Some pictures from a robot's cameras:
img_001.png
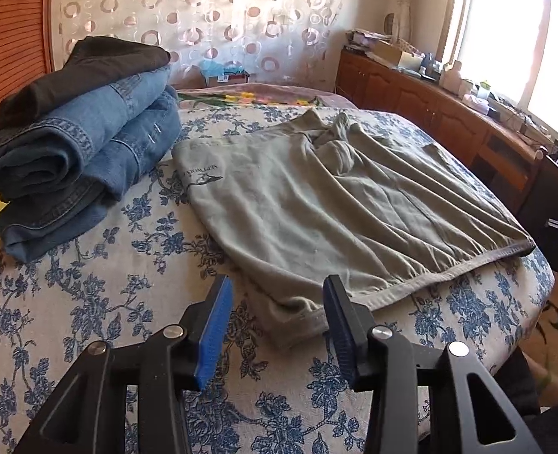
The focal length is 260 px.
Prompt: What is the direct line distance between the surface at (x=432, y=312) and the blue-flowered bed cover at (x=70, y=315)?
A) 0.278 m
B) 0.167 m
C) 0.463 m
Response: A)

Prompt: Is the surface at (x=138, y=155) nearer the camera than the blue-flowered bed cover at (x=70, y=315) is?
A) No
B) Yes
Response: A)

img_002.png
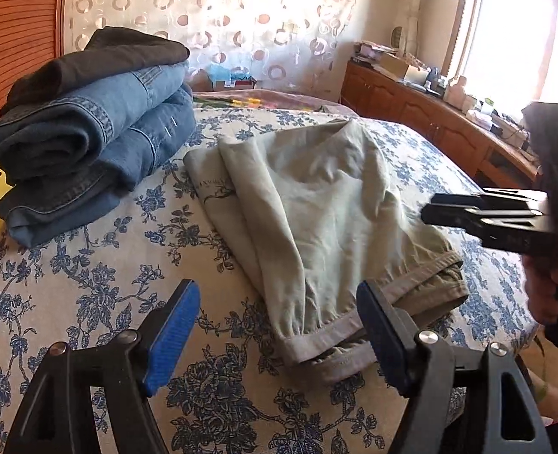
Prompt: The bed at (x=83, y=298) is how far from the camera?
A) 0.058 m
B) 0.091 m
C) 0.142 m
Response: C)

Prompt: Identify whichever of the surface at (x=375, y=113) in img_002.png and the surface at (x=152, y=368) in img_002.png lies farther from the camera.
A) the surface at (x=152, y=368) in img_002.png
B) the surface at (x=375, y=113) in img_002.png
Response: B)

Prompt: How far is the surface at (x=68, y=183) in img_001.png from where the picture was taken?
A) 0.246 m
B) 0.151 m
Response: B)

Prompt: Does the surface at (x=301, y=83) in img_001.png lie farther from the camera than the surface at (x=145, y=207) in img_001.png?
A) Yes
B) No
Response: A)

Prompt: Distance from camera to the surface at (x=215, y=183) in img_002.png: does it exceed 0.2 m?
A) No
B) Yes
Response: B)

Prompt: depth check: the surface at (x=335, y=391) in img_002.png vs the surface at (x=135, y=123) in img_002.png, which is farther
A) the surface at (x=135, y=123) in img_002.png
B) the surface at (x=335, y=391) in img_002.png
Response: A)

